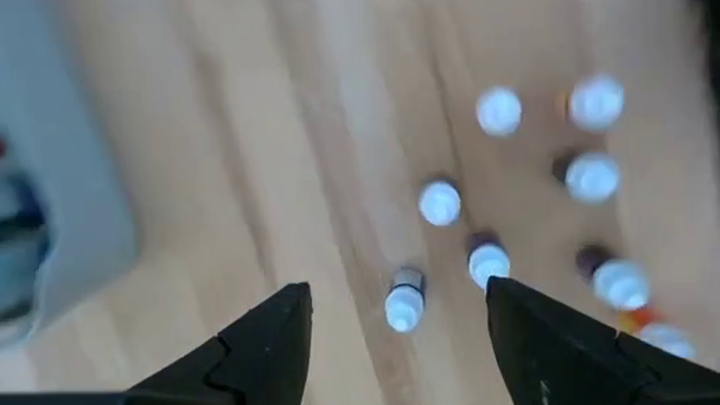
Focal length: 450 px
At what distance from the camera does the spot at pixel (229, 95) appear?

236 mm

Where along the depth axis is the spot at pixel (208, 244), counting from the camera?

258 mm

Is the camera more than 29 mm away from the spot at pixel (577, 398)? Answer yes or no.

yes

What distance is the spot at pixel (637, 169) from the camera at?

209 mm

